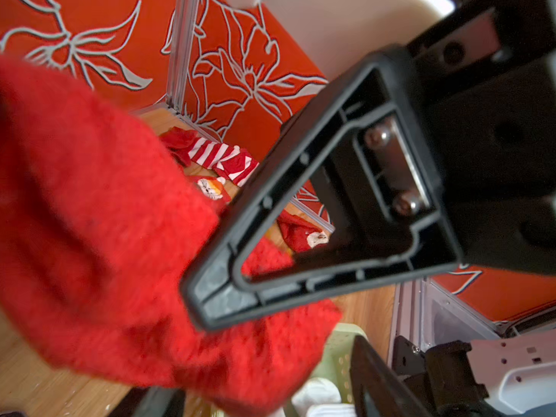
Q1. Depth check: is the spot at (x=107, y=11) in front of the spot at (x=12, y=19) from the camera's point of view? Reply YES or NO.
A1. NO.

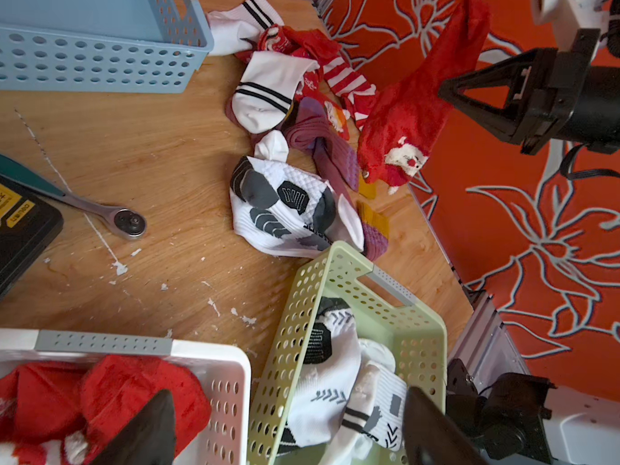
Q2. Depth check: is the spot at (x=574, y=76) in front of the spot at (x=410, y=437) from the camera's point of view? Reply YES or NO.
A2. NO.

